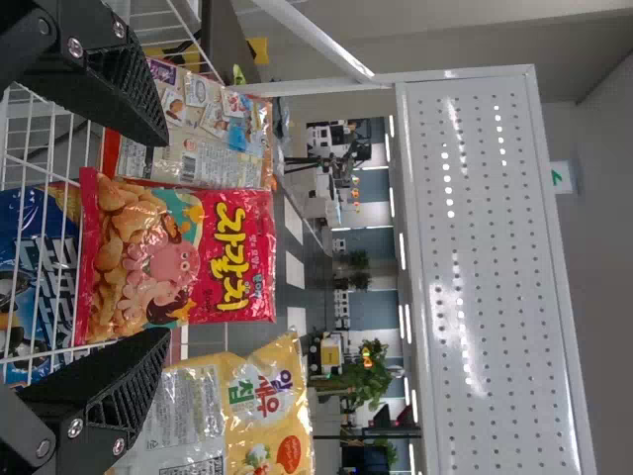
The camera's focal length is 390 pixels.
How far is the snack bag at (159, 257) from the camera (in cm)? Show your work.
Actual size ≈ 21.8 cm
Endpoints: (83, 256), (274, 261)
Size in pixels = √((274 - 83)² + (261 - 256)²) = 191 px
Depth = focal length × actual size / size in pixels = 390 × 21.8 / 191 = 44.5 cm
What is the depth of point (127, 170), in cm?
43.0
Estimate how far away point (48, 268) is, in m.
0.409
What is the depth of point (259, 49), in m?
1.896
